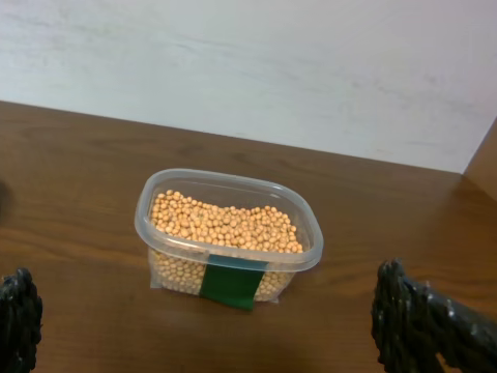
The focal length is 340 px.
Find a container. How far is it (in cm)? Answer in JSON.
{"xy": [183, 255], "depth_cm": 25.2}
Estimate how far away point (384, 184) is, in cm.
56.3
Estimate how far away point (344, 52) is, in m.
0.556
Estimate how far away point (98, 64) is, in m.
0.560
